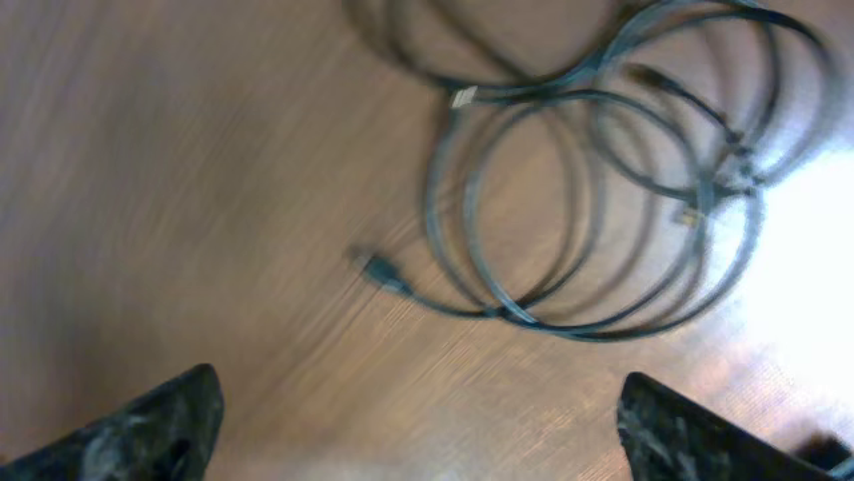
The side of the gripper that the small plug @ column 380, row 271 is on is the left.
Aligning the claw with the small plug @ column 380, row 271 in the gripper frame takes 1.4 inches to the left and 3.8 inches down.
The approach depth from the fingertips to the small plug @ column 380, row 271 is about 9.2 inches.
